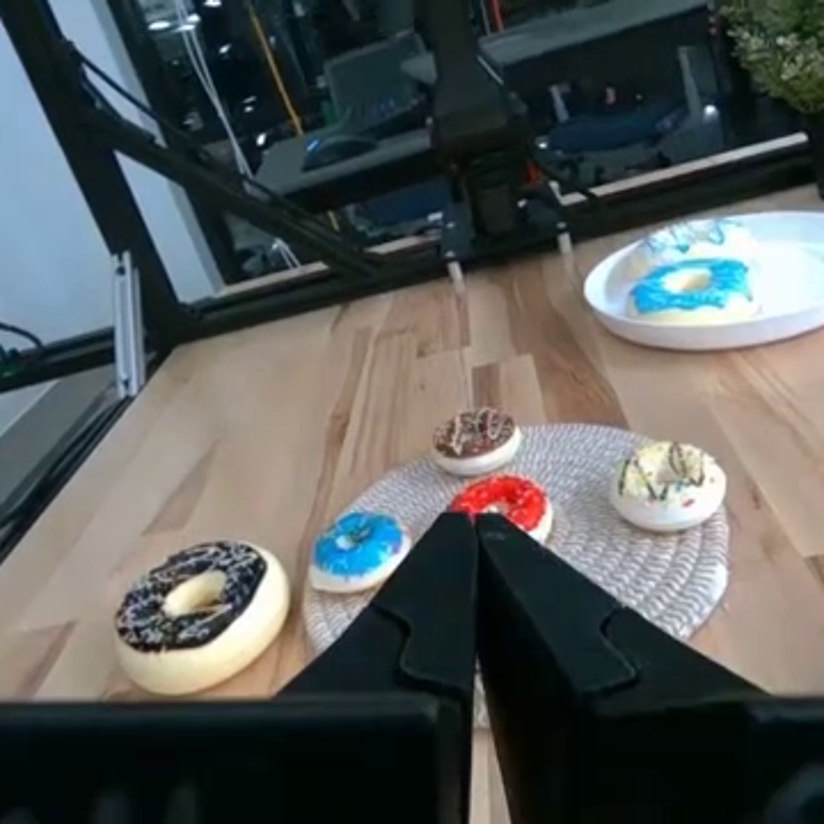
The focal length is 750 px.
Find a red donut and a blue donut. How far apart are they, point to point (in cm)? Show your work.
Red donut: pixel (511, 495), depth ≈ 33.6 cm
Blue donut: pixel (653, 294), depth ≈ 47.9 cm
Difference in the image plane ≈ 15.9 cm
Depth difference = 47.9 - 33.6 = 14.3 cm
Distance = √(difference in the image plane² + depth difference²) = √(15.9² + 14.3²) = 21.4 cm
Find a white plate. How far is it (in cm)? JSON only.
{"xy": [815, 278], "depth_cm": 49.1}
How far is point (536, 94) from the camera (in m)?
1.116
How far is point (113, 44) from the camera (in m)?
3.224
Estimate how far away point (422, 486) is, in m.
0.404
